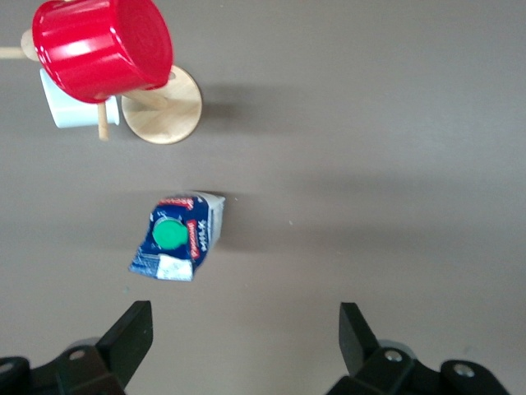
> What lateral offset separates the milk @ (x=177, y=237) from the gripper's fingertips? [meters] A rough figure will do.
0.09 meters left
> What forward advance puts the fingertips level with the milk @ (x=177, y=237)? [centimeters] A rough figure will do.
18 centimeters
